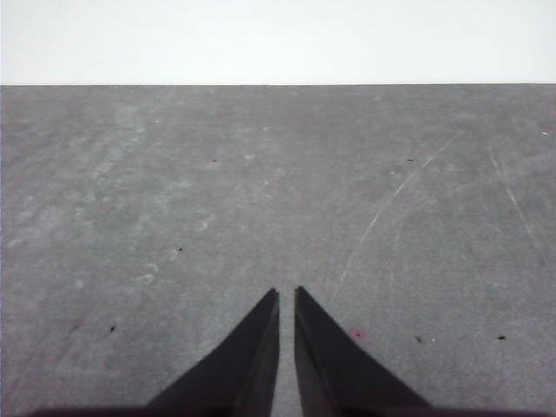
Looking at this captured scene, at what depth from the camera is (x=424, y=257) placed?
31.4 centimetres

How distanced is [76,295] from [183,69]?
49.0cm

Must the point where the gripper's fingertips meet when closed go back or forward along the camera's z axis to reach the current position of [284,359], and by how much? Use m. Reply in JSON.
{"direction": "forward", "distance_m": 0.115}

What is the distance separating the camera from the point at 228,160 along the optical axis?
0.46m

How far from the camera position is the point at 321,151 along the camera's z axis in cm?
47.5

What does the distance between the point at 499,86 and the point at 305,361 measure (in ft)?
2.37

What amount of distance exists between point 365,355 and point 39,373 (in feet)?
0.75

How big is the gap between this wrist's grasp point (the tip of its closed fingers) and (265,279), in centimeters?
17.3

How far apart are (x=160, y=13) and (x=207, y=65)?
10.3 cm

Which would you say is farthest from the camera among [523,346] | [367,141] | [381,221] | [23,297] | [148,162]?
[367,141]

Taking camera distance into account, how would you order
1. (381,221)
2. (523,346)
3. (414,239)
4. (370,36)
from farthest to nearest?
(370,36), (381,221), (414,239), (523,346)

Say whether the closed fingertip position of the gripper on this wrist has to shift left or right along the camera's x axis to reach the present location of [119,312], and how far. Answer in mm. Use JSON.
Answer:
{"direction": "left", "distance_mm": 114}

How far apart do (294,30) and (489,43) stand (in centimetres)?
31.7

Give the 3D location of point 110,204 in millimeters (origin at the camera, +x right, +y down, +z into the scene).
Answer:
(-168, -3, 379)

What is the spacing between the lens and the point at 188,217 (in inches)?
14.21

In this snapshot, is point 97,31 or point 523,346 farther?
point 97,31

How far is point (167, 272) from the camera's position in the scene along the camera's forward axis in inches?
11.84

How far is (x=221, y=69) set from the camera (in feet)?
2.19

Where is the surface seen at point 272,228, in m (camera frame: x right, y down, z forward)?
(-0.011, 0.018, 0.347)

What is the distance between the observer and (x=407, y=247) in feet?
1.06

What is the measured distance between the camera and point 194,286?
11.39 inches

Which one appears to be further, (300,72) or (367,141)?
(300,72)

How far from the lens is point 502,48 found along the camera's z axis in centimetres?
64.5

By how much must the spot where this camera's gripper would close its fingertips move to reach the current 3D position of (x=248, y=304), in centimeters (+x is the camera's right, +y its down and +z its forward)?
(-2.7, 3.8, 15.0)

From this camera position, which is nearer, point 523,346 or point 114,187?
point 523,346

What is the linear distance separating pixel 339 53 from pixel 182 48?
260mm

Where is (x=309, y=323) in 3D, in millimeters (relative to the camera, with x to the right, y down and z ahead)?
(6, 29, 97)
